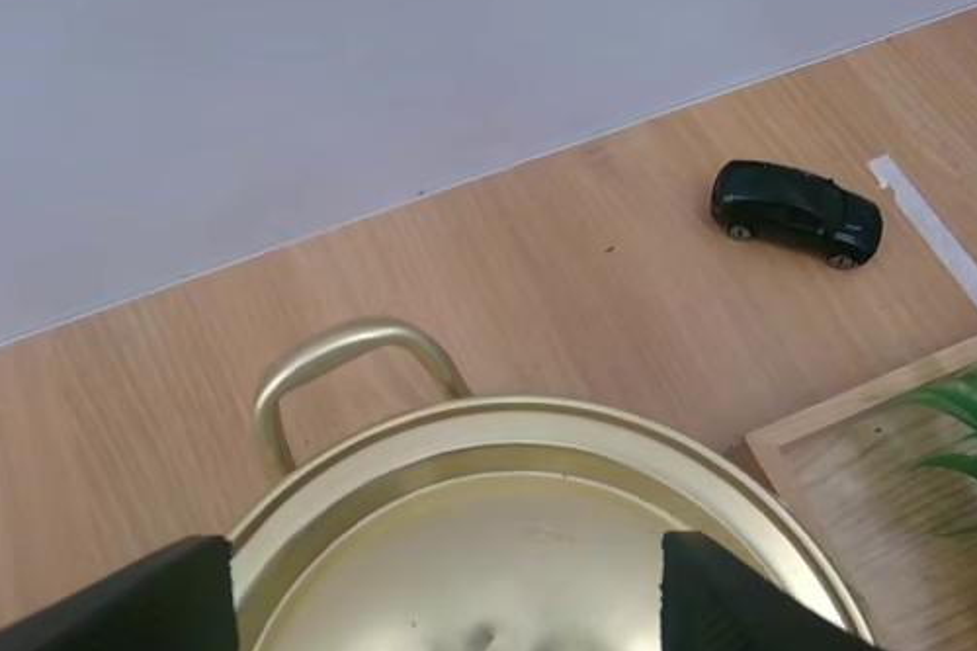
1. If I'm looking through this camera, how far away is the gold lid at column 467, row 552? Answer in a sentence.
The estimated depth of the gold lid at column 467, row 552 from the camera is 18.8 cm.
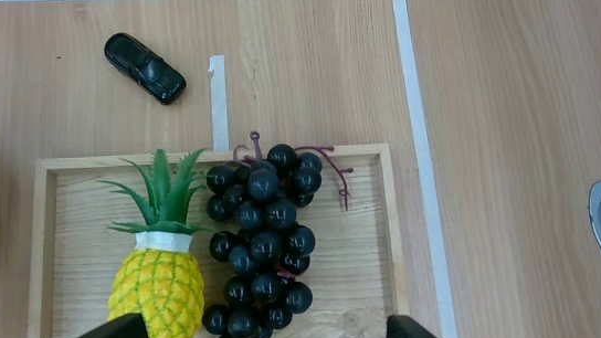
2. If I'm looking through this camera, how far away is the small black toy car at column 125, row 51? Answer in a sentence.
The estimated depth of the small black toy car at column 125, row 51 from the camera is 33.1 cm.
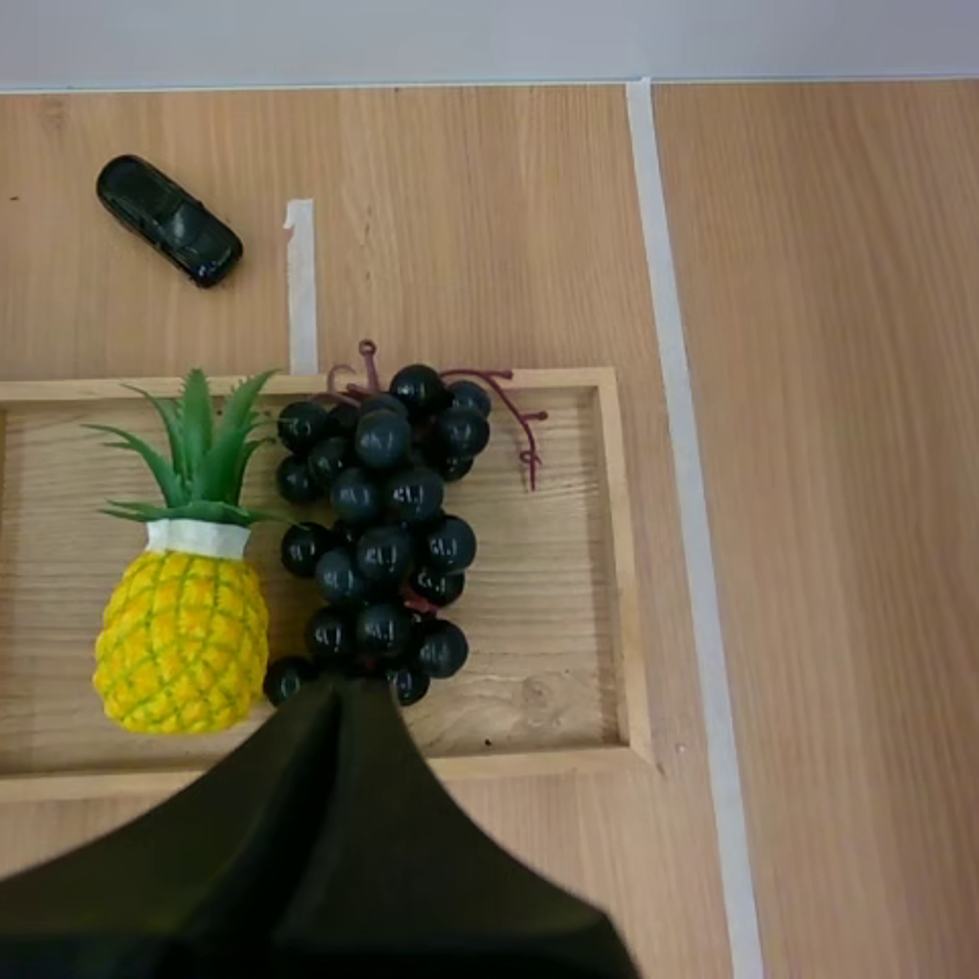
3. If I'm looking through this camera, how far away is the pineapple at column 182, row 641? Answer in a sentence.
The estimated depth of the pineapple at column 182, row 641 from the camera is 25.9 cm.
